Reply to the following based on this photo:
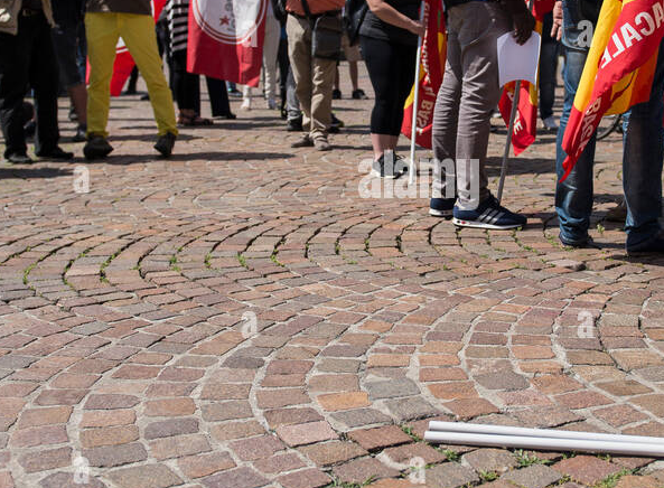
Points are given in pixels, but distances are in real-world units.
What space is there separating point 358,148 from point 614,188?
129 inches

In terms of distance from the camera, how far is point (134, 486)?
9.28 ft

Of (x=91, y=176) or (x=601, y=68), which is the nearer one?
(x=601, y=68)

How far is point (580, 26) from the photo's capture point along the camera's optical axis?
530 centimetres

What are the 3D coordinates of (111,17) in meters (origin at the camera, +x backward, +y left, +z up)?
(-8.75, 1.79, 1.85)

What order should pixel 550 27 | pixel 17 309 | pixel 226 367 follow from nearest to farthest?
pixel 226 367 < pixel 17 309 < pixel 550 27

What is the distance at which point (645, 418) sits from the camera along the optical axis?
10.3 ft

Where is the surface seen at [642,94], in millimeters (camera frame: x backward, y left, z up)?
(-4902, -1476, 712)

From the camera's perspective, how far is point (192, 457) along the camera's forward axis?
2999 millimetres

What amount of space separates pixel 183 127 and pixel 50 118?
3.26m

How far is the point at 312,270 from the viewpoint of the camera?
17.0ft

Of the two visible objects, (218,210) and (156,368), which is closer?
(156,368)

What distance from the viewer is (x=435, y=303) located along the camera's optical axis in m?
4.49

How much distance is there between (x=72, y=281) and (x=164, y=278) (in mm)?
420

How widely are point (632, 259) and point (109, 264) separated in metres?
2.62

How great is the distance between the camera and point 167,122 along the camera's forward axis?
9.32 m

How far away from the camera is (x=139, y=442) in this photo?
3112 mm

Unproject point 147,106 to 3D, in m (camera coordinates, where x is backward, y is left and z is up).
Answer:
(-15.18, 2.60, 1.95)

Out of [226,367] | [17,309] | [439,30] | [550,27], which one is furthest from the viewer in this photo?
[550,27]

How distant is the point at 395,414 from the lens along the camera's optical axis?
3253 millimetres

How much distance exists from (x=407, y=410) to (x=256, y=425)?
1.53ft

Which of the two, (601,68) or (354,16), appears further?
(354,16)

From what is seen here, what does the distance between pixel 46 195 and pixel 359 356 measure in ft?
14.0
